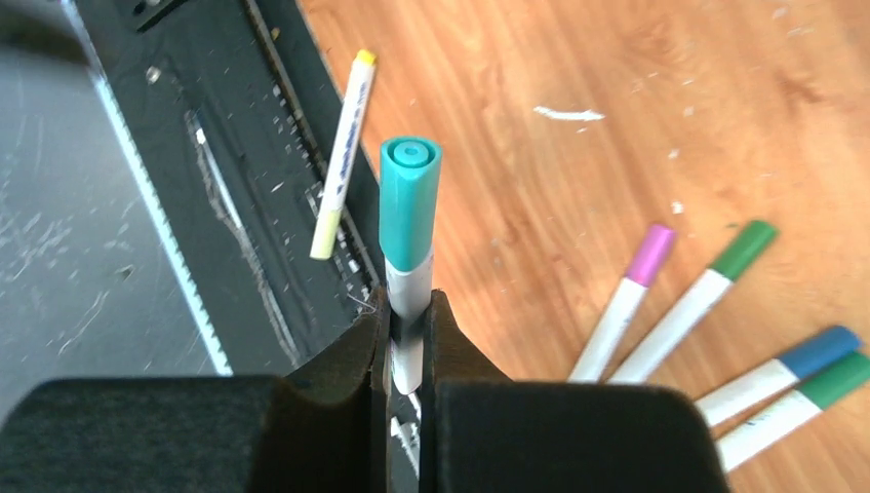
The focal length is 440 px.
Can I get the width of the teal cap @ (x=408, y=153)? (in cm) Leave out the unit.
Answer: 1.1
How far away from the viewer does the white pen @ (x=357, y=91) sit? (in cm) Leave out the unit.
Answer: 25.1
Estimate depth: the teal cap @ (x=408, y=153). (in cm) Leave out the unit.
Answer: 8.5
